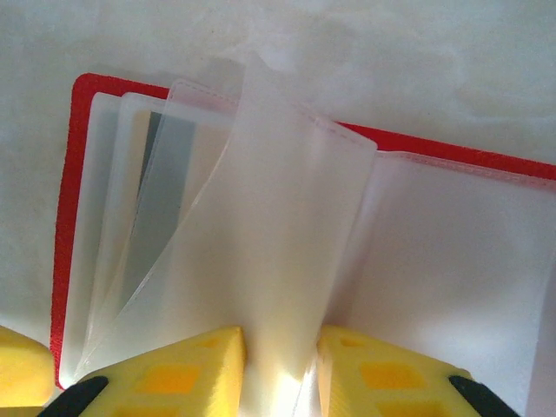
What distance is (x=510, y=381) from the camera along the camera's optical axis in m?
0.079

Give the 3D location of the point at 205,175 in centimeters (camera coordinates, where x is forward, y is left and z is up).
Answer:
(8.9, 1.9, 0.9)

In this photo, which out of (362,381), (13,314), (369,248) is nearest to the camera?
(362,381)

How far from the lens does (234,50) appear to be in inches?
3.66

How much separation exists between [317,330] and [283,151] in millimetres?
45

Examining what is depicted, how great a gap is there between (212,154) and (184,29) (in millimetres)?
39

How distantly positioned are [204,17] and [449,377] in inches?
4.10

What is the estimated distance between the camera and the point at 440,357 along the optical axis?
0.268ft

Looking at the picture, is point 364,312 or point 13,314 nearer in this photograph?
point 364,312

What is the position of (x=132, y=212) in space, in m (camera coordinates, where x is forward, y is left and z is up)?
(0.094, 0.040, 0.000)

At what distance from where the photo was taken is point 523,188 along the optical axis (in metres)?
0.078

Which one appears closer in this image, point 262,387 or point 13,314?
point 262,387

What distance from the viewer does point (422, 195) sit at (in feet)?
0.262

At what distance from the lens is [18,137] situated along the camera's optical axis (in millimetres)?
114

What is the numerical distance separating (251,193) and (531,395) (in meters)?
0.082

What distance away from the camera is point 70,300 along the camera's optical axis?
0.354 ft

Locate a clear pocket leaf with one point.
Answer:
(278, 217)

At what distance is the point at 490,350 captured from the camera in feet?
0.261

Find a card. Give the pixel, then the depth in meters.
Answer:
(165, 200), 0.092 meters
